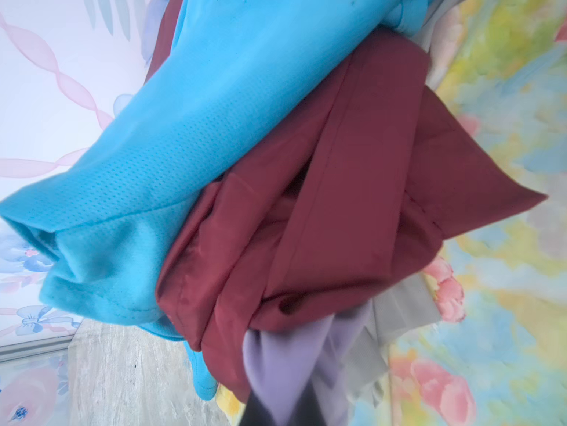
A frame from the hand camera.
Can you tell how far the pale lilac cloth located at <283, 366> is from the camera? It's 76 mm away.
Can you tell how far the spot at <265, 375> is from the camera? It's 73 mm away.
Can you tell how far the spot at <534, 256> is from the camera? It's 138 mm away.
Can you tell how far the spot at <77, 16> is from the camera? It's 286 mm away.
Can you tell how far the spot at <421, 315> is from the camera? It's 167 mm away.
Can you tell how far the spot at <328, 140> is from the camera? It's 112 mm away.
